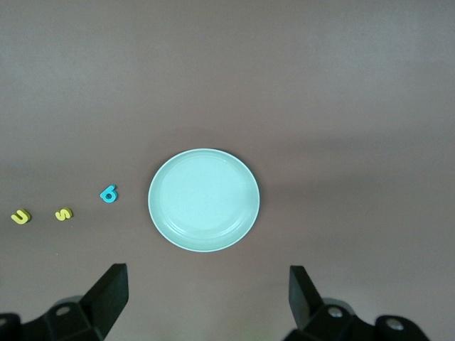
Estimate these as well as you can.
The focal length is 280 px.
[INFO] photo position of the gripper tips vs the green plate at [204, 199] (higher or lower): Lower
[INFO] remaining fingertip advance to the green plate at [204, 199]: 346 mm
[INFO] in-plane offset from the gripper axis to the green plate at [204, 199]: Left: 32 mm; down: 33 mm
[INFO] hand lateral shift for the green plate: Left: 32 mm
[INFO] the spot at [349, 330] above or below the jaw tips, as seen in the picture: Below
